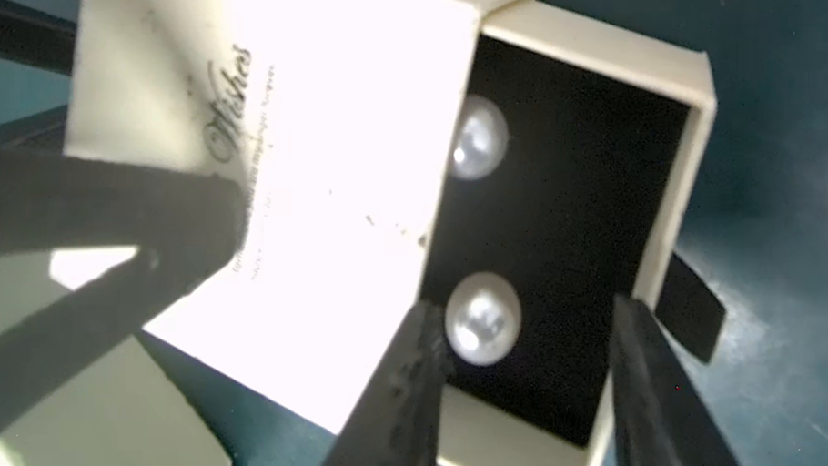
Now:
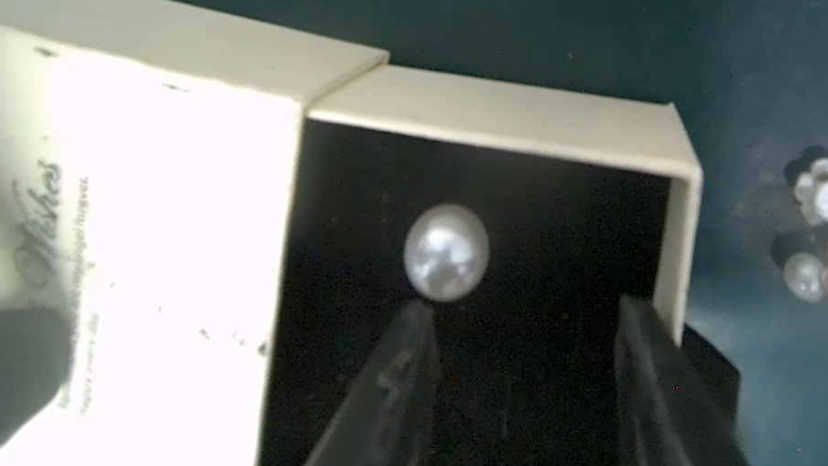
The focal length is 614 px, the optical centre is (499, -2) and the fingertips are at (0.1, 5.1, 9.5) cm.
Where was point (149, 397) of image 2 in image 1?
[307, 269]
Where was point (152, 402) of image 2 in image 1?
[309, 275]
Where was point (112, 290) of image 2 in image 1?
[287, 173]
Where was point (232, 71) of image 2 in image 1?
out of view
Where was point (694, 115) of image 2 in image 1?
out of view
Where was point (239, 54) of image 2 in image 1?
out of view
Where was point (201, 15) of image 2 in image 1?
out of view
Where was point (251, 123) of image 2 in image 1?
[429, 27]
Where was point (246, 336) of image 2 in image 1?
[407, 226]
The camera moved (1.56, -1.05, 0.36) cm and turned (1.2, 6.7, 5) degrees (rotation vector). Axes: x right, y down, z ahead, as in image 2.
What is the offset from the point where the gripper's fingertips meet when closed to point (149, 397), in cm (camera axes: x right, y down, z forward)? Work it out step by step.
Same point in image 1: (307, 269)
Lens distortion: small
With the camera's turn undone = (307, 269) rotated by (-1.2, -6.7, -5) degrees = (249, 316)
Parallax in x = 249 − 149 = 100 px
Pixels from centre = 249 − 499 = -250 px
Depth = (focal length × move right − pixels from centre × move ahead) / parallax = (614 × 1.56 − (-250) × 0.36) / 100 = (957.84 − (-90)) / 100 = 1047.84 / 100 = 10.5 cm
Right of the camera ≈ -6.0 cm
Down from the camera ≈ 6.4 cm
Offset = (right, down, depth) − fingertips = (-6.0, 6.4, 10.5) − (0.1, 5.1, 9.5) = (-6.1, 1.3, 1.0) cm
Would the fingertips close on that exact spot? no
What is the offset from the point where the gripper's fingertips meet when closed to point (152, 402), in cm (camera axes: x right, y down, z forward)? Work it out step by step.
Same point in image 1: (309, 275)
Lens distortion: small
With the camera's turn undone = (309, 275) rotated by (-1.2, -6.7, -5) degrees = (252, 323)
Parallax in x = 252 − 152 = 100 px
Pixels from centre = 252 − 499 = -247 px
Depth = (focal length × move right − pixels from centre × move ahead) / parallax = (614 × 1.56 − (-247) × 0.36) / 100 = (957.84 − (-88.92)) / 100 = 1046.76 / 100 = 10.5 cm
Right of the camera ≈ -6.0 cm
Down from the camera ≈ 6.5 cm
Offset = (right, down, depth) − fingertips = (-6.0, 6.5, 10.5) − (0.1, 5.1, 9.5) = (-6.1, 1.4, 1.0) cm
Would the fingertips close on that exact spot? no
